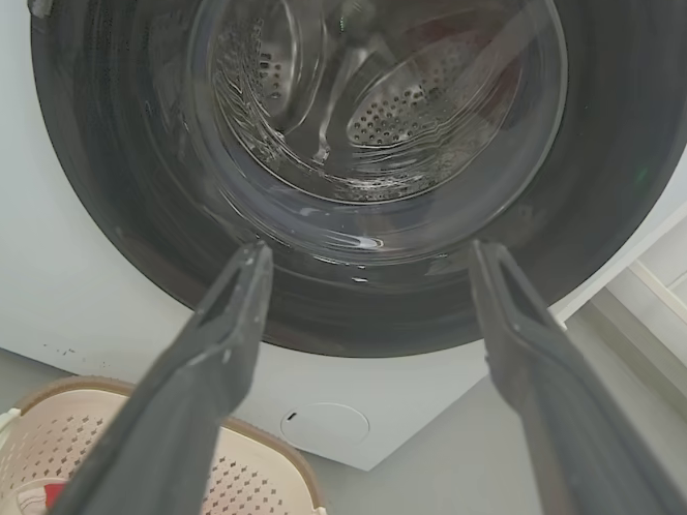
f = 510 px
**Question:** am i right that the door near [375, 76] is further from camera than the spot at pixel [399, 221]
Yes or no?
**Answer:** No

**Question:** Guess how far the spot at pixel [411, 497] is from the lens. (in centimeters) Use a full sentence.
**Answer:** The camera is separated from the spot at pixel [411, 497] by 79.4 centimeters.

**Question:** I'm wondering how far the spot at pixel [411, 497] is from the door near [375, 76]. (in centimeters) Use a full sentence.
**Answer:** Going straight from the door near [375, 76] to the spot at pixel [411, 497] covers 64.2 centimeters.

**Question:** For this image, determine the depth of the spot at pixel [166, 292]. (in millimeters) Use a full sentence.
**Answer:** Looking through the camera, the spot at pixel [166, 292] is about 486 millimeters away.

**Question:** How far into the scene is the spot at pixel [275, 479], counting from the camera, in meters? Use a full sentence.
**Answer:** In this image, the depth of the spot at pixel [275, 479] is roughly 0.555 meters.

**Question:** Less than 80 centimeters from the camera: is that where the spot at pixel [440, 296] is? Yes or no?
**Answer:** Yes

